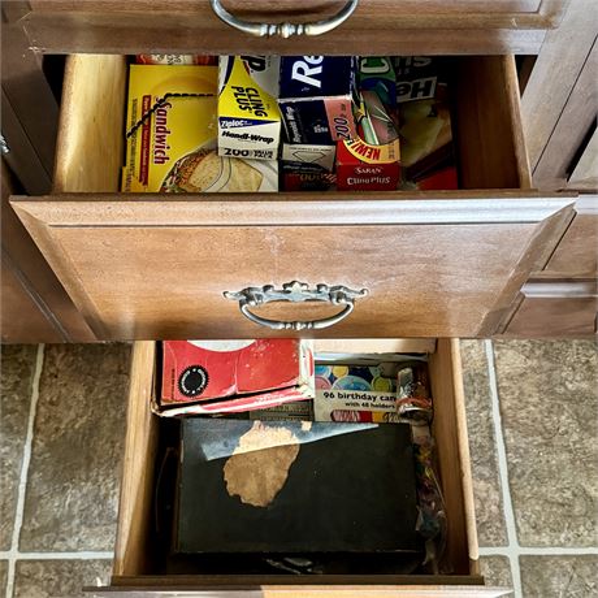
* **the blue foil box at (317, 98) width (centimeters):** 6.3
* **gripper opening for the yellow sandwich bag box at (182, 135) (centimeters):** 11.2
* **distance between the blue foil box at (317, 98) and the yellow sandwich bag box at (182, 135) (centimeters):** 13.8
